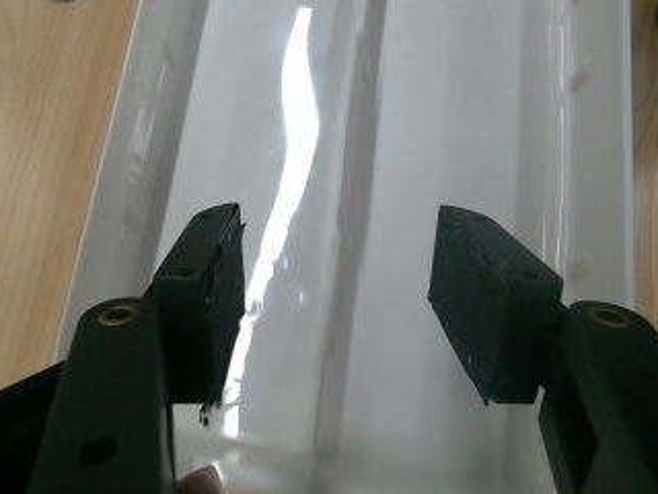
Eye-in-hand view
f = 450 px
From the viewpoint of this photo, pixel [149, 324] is 7 centimeters away.
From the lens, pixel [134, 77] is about 32 centimeters away.
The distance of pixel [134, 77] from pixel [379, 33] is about 18 centimeters.
